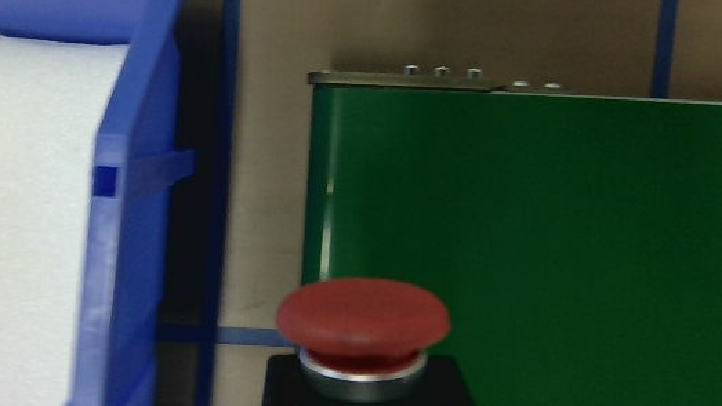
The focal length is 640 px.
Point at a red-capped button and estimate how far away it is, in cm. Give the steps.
Location: (365, 326)
Opposite edges: (278, 325), (449, 325)
Size in pixels = 449 − 278 = 171 px
Actual size ≈ 3.7 cm
Distance = focal length × actual size / size in pixels = 640 × 3.7 / 171 = 13.8 cm
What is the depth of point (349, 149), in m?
0.287
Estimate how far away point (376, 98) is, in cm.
28.5
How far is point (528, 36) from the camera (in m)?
0.353
